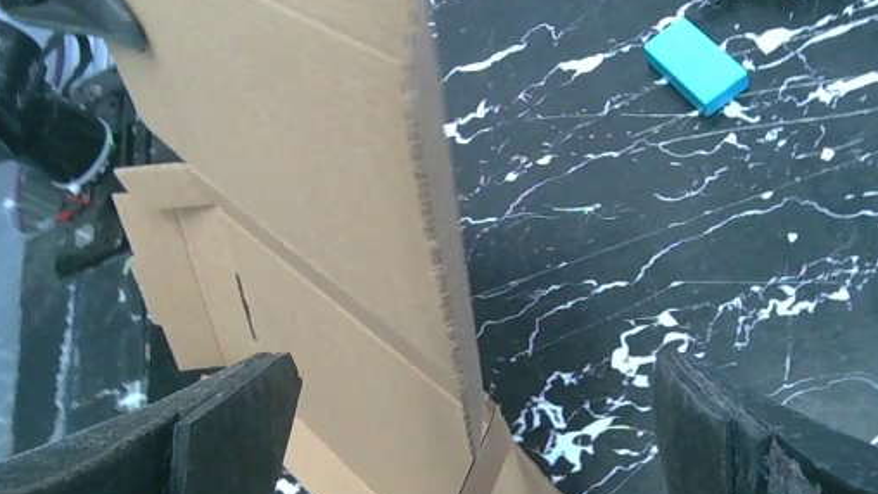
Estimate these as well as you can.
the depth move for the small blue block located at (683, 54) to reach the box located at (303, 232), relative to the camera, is closer
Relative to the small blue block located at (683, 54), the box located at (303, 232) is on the left in the image.
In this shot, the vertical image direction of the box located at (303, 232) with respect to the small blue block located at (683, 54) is down.
